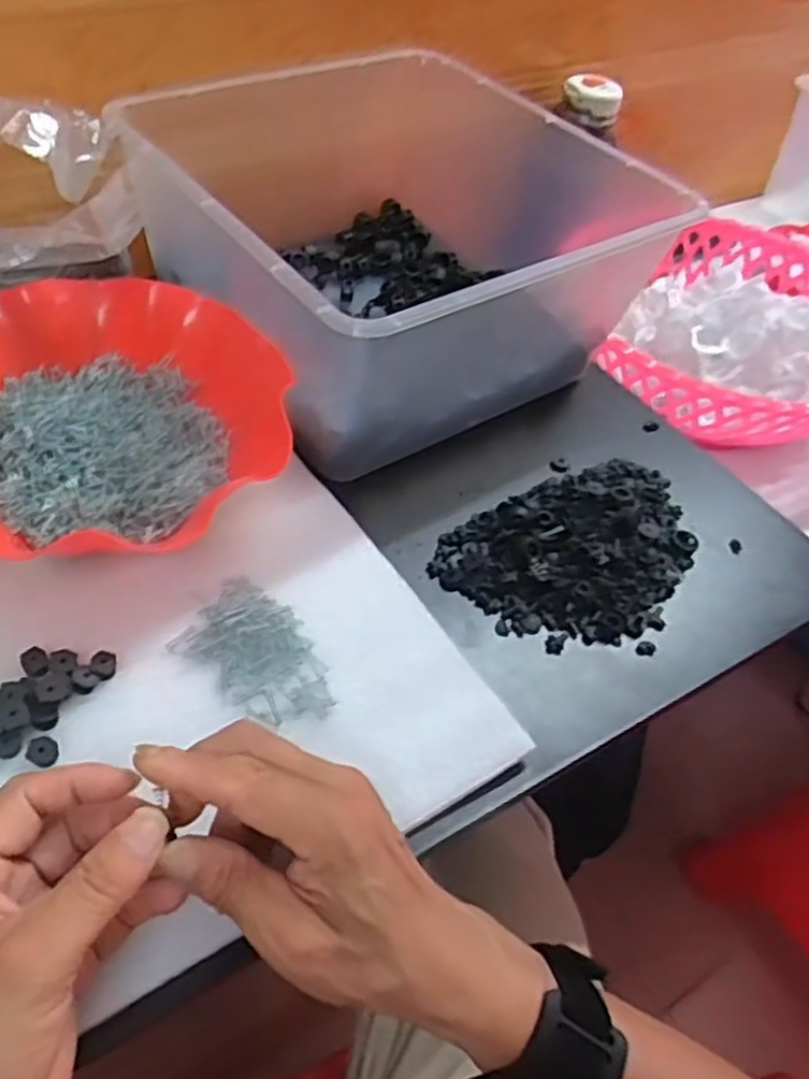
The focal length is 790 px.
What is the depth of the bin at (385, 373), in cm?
57.9
